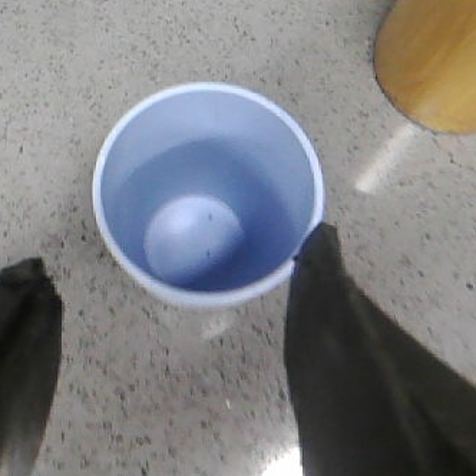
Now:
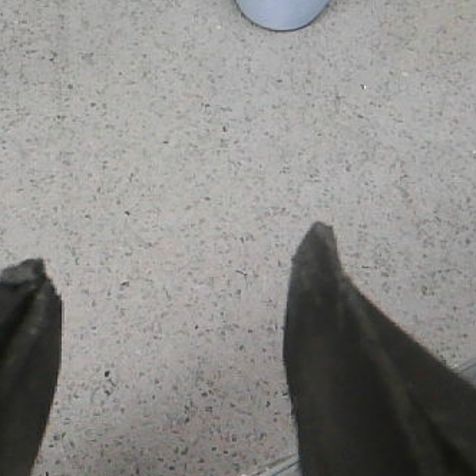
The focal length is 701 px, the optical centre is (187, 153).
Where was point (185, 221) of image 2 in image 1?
out of view
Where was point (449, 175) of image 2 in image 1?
out of view
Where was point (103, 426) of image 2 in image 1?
out of view
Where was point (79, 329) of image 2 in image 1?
out of view
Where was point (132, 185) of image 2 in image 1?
out of view
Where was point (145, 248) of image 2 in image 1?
out of view
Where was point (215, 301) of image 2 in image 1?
out of view
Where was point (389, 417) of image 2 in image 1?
on the gripper
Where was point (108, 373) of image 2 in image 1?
out of view
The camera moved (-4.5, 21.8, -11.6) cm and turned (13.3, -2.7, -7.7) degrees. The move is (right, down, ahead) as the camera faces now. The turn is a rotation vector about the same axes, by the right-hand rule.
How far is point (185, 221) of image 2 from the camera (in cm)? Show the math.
Match in image 1: out of view, so can't triangulate
Depth ≈ 35.2 cm
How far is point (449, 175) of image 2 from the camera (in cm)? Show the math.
Match in image 1: out of view, so can't triangulate
Depth ≈ 37.4 cm
